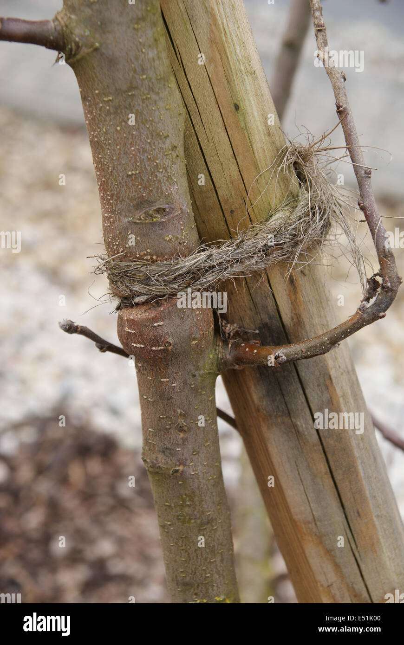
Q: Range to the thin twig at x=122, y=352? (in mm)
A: 491
